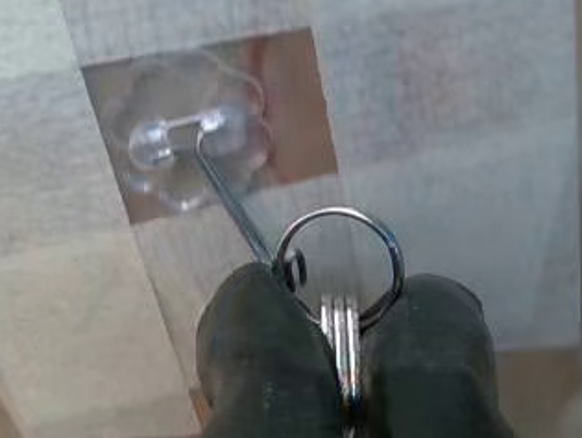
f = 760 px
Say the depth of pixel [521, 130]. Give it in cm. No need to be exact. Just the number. 11
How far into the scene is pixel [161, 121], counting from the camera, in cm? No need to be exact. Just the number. 11
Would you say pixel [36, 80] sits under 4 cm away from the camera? No
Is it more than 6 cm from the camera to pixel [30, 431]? Yes
